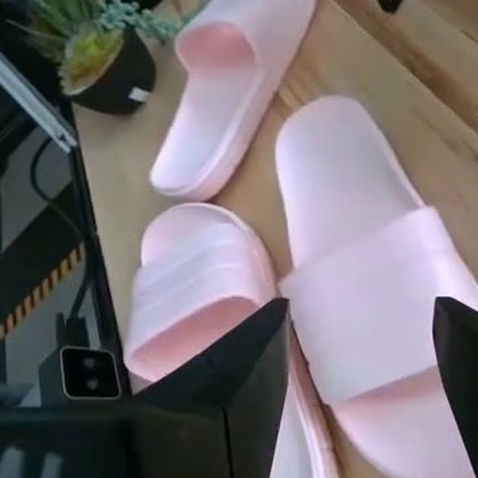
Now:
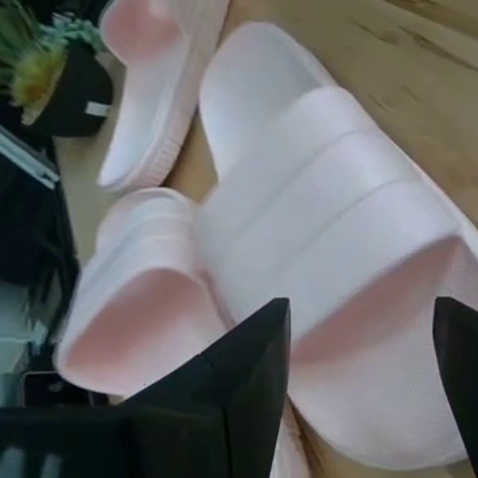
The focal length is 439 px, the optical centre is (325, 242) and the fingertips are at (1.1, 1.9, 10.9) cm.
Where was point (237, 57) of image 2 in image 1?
[322, 123]
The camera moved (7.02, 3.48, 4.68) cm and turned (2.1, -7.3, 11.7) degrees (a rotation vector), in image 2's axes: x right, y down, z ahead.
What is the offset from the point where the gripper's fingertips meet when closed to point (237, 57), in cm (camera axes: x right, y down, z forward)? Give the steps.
Same point in image 1: (322, 123)
Lens distortion: small
With the camera's turn undone = (322, 123) rotated by (-2.1, 7.3, -11.7) degrees = (355, 137)
Disparity in x = 355 − 237 = 118 px
Pixels from centre = 355 − 325 = 30 px
Depth = (focal length × move right − pixels from centre × move ahead) ÷ disparity = (439 × 7.02 − 30 × 4.68) ÷ 118 = (3081.78 − 140.4) ÷ 118 = 2941.38 ÷ 118 = 24.9 cm
Right of the camera = (x − centre x) × depth ÷ focal length = (237 − 325) × 24.9 ÷ 439 = -5.0 cm
Down from the camera = (y − centre y) × depth ÷ focal length = (57 − 242) × 24.9 ÷ 439 = -10.5 cm
From the fingertips = (right, down, depth) − fingertips = (-5.0, -10.5, 24.9) − (1.1, 1.9, 10.9) = (-6.1, -12.4, 14.0) cm
If I closed now, would that point be between the fingertips? no
